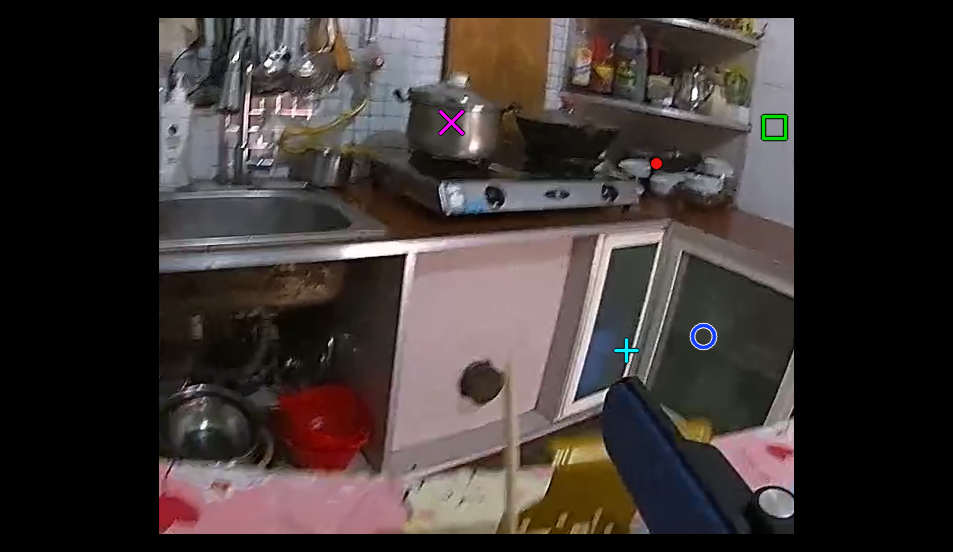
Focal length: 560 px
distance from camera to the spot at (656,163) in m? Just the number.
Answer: 2.12
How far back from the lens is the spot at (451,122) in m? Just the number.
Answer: 1.30
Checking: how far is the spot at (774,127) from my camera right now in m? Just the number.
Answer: 1.85
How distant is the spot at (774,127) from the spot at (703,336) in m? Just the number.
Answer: 0.87
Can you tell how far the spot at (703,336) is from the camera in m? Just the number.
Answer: 1.61
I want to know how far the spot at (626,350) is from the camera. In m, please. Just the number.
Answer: 1.78
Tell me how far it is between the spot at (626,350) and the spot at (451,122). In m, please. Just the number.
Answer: 0.95
